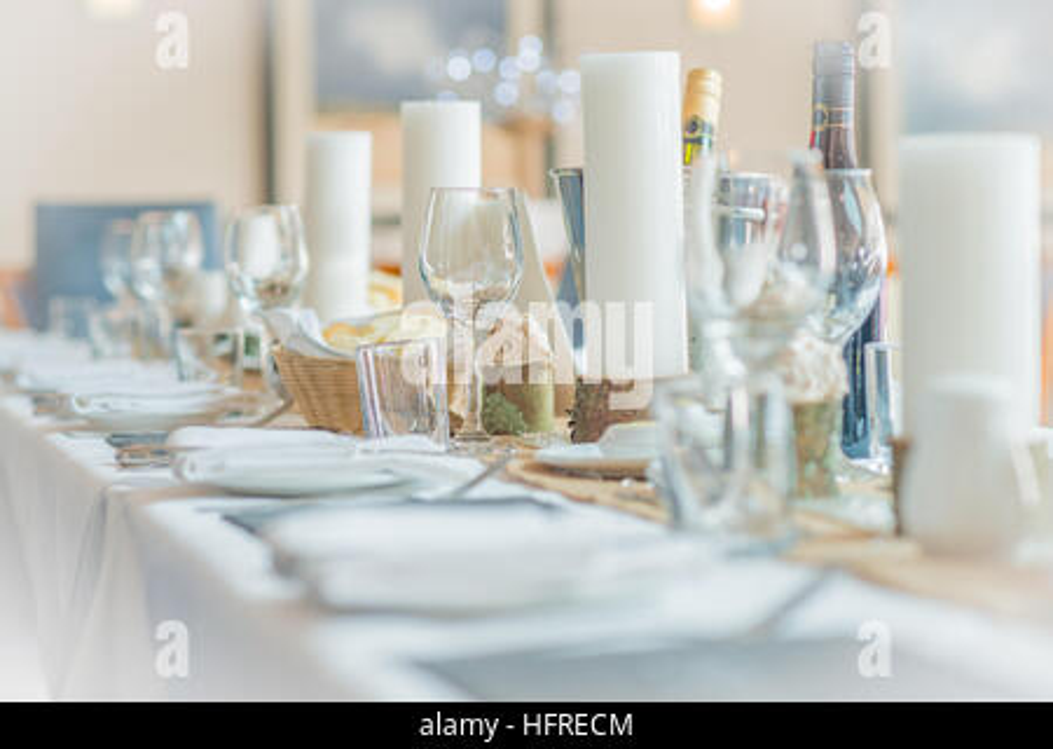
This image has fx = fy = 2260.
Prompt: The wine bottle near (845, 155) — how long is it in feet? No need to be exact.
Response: 1 foot

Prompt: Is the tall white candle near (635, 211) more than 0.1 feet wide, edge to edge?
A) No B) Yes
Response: B

